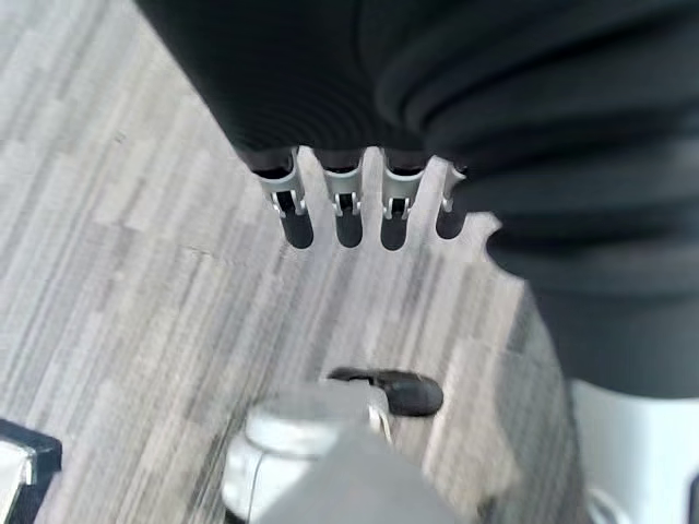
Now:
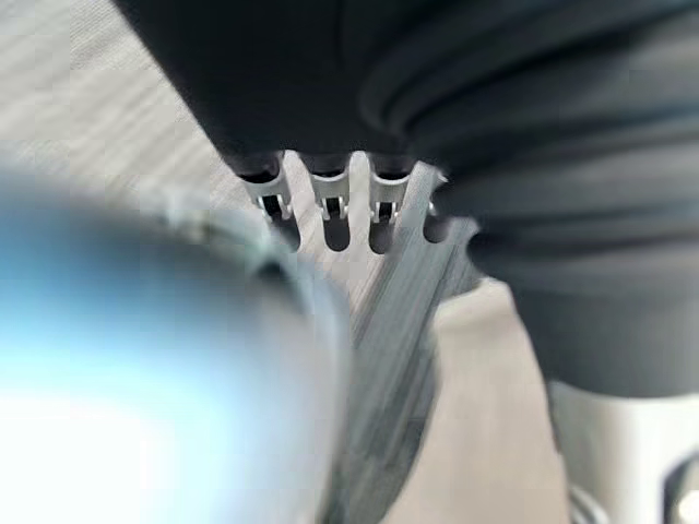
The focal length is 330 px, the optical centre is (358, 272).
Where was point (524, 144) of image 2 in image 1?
on the gripper
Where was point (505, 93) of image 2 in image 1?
on the gripper
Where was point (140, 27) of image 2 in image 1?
on the gripper
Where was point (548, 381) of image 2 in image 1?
on the gripper
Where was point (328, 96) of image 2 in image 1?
on the gripper
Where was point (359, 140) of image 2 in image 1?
on the gripper
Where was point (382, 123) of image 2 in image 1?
on the gripper
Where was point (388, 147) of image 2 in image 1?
on the gripper
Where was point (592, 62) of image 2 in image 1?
on the gripper
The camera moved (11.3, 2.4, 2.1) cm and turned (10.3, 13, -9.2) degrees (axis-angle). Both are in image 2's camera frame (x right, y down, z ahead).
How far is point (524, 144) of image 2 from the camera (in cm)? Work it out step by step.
Same point in image 1: it moves with the camera, so can't triangulate
Estimated depth ≈ 5.5 cm
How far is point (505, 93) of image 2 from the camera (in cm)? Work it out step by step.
Same point in image 1: it moves with the camera, so can't triangulate
Estimated depth ≈ 5.2 cm
